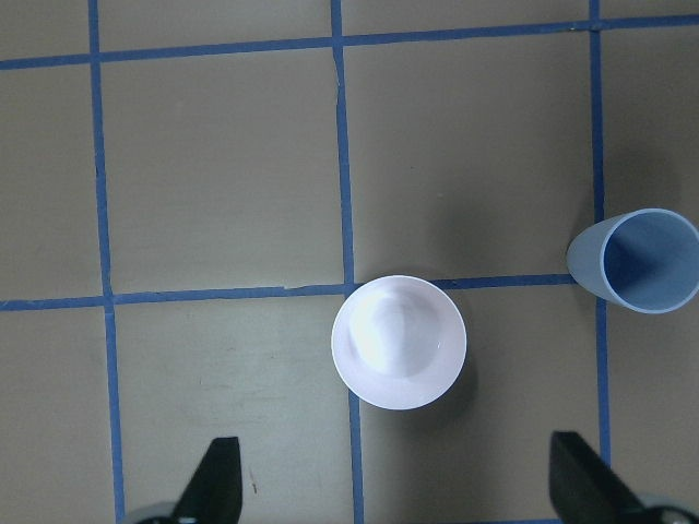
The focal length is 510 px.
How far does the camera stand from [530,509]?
1.600 feet

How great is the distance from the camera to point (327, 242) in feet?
1.592

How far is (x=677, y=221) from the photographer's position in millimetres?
392

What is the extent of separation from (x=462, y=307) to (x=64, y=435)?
0.407m

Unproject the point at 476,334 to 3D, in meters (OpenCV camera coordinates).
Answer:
(0.111, 0.070, 0.481)

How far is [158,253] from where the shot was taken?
0.491 metres

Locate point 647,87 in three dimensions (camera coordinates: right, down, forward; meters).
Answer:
(0.264, -0.158, 0.466)

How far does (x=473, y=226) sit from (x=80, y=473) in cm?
45.2

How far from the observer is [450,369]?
0.449m

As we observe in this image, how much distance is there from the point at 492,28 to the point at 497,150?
11.0cm

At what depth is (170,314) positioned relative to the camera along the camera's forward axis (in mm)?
491

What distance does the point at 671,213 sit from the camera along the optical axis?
390 mm

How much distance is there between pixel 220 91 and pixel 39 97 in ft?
0.574

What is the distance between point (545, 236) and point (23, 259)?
0.501 m

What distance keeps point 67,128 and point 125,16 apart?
0.119 metres

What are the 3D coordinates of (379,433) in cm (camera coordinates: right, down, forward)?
(2.0, 16.6, 48.8)

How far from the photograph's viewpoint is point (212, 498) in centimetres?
11.1

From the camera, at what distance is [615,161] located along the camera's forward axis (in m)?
0.471
